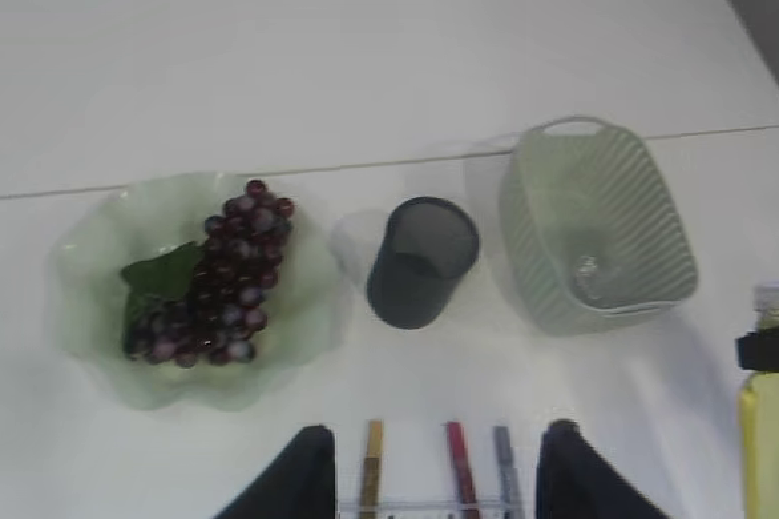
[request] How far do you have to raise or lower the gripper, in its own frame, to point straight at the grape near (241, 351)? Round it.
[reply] The gripper should go 0.16 m down.
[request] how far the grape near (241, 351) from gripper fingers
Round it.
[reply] About 0.45 m from the grape near (241, 351).
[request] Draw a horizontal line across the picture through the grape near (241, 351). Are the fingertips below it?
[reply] Yes.
